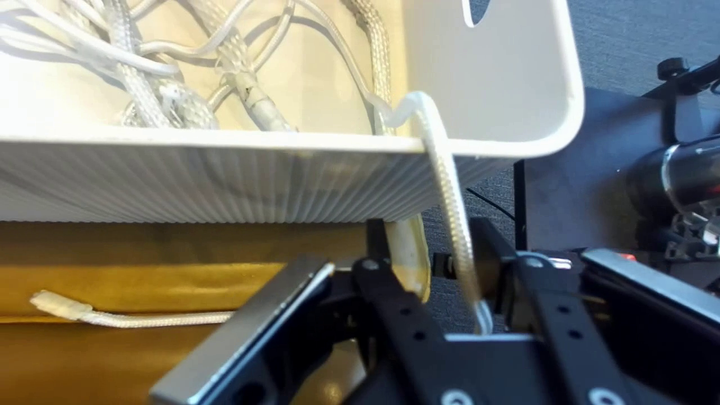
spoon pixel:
No spoon visible.
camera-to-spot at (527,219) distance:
33.8 centimeters.
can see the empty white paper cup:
No.
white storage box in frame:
Yes.
